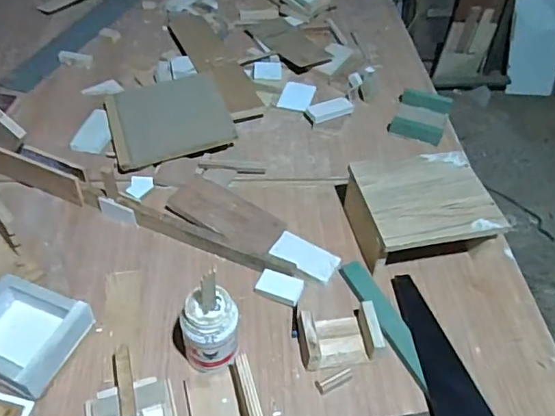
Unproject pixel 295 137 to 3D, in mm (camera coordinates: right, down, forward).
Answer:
(41, -154, 1088)

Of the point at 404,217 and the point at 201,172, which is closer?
the point at 404,217

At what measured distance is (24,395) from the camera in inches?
26.27

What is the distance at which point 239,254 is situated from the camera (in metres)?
0.846

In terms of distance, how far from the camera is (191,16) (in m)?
1.386

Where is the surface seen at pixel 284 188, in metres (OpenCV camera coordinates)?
(0.014, -0.039, 0.989)

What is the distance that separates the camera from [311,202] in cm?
97.6

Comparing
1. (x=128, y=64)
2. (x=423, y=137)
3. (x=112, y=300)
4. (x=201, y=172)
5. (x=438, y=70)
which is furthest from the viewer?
(x=438, y=70)

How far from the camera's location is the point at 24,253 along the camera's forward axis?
852 mm

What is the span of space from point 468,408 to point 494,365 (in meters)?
0.094

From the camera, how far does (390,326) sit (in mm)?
797

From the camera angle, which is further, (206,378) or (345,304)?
(345,304)

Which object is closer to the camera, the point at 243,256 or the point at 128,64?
the point at 243,256

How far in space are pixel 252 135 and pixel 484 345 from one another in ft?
1.974

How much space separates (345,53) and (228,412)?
3.002 ft

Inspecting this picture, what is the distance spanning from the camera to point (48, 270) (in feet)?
2.734

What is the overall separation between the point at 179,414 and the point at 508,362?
0.497m

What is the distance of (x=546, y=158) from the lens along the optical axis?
6.508ft

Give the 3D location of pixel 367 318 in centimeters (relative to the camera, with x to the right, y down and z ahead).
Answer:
(13.7, 16.9, 77.0)

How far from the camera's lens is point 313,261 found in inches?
33.94

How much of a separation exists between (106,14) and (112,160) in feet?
1.987

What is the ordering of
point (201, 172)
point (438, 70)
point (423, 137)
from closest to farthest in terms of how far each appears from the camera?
point (201, 172), point (423, 137), point (438, 70)

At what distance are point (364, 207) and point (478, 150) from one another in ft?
5.062
